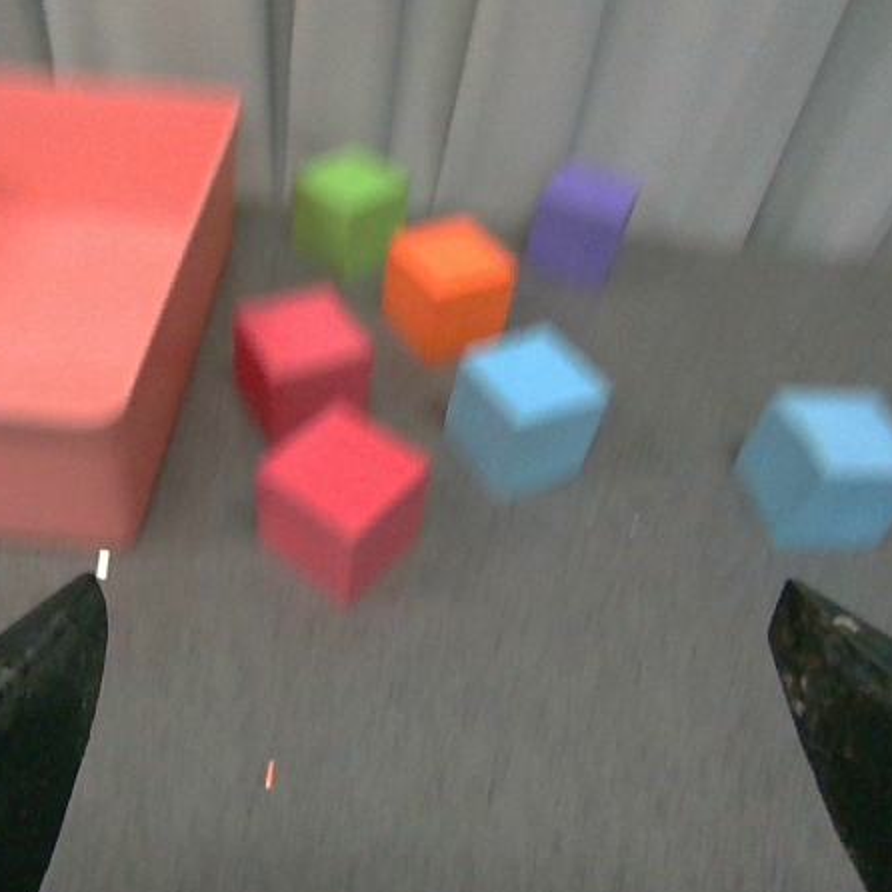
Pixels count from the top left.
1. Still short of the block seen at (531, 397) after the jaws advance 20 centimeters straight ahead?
yes
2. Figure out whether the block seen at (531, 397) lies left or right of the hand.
right
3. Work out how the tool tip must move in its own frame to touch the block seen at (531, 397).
right by 7.9 centimeters, down by 11.4 centimeters and forward by 29.2 centimeters
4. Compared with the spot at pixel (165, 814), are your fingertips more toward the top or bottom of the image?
top
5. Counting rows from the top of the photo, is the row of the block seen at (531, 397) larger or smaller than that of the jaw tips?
smaller
